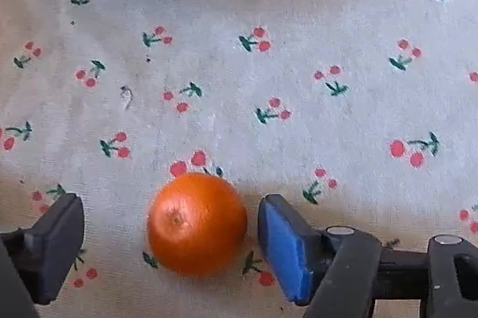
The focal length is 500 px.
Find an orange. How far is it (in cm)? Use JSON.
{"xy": [197, 223], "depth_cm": 14.7}
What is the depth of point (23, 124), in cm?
20.1
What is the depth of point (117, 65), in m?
0.203
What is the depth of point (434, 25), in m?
0.179
